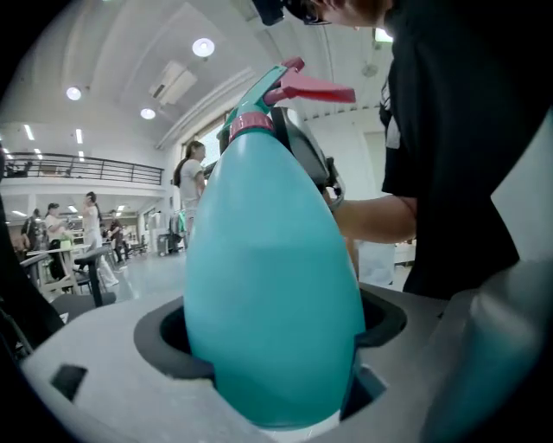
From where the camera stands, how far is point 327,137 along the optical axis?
2.202 meters

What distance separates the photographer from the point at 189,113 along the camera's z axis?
3.152 metres

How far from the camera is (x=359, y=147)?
2.030m

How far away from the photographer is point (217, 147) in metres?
3.808

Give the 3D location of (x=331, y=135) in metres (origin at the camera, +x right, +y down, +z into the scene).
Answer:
(1.059, -1.670, 2.171)

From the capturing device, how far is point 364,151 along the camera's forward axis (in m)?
2.008

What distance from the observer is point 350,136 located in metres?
2.048

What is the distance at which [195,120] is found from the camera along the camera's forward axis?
354.3 centimetres

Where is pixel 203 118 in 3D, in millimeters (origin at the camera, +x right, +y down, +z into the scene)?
(-2503, -3511, 3414)

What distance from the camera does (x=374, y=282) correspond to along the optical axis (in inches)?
63.81

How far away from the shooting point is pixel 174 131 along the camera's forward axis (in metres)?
3.647

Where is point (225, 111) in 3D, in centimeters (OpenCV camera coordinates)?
(-175.6, -372.5, 347.7)
